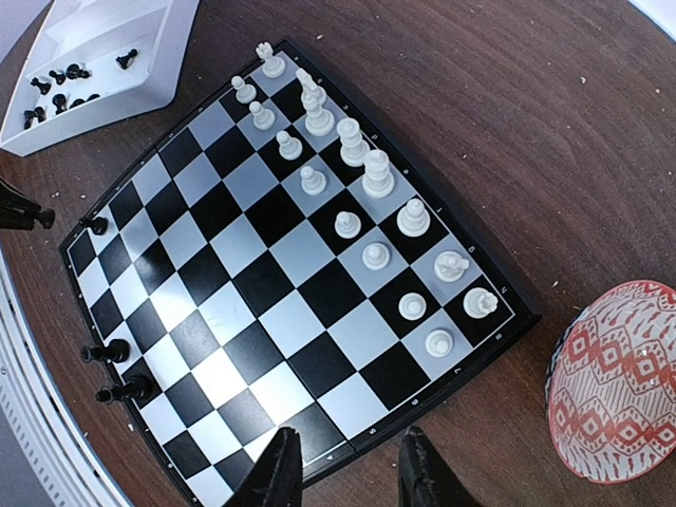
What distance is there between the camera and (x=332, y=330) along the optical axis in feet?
0.695

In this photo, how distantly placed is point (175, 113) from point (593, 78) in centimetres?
36.1

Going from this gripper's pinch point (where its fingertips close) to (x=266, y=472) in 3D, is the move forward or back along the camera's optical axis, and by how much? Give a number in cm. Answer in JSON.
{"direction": "back", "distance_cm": 2.4}

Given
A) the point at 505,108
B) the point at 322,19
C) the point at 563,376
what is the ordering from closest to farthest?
the point at 563,376, the point at 505,108, the point at 322,19

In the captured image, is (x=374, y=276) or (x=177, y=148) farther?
(x=177, y=148)

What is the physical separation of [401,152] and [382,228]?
6.1cm

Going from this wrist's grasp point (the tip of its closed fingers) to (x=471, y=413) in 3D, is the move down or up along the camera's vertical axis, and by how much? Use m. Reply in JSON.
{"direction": "down", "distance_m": 0.051}

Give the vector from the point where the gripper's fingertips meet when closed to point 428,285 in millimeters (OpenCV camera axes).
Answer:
(48, -34, 115)

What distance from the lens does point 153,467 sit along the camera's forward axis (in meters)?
0.232

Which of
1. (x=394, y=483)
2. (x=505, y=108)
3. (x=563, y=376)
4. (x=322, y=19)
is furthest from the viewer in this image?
(x=322, y=19)

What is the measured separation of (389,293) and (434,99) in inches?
5.71

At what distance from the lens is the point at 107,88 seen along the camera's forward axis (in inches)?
11.71

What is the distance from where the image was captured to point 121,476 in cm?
23.5

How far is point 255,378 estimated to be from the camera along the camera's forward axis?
214 millimetres

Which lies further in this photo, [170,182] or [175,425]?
[170,182]

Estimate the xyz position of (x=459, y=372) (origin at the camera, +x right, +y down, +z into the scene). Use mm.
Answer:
(69, 72, 197)

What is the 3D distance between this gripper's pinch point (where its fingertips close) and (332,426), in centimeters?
12.3

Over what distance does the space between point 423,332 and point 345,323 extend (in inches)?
1.81

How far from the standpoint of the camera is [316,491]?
0.212m

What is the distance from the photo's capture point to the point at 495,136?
23.1cm

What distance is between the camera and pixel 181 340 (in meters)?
0.226

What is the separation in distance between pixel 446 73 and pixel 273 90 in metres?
0.132

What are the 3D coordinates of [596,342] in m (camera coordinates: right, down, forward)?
(0.121, 0.044, 0.138)

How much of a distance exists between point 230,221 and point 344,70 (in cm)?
14.6

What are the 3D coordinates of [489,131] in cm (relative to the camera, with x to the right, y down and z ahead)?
(10.4, -8.5, 23.2)

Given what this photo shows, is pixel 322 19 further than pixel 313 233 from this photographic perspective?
Yes

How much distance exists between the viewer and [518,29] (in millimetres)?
241
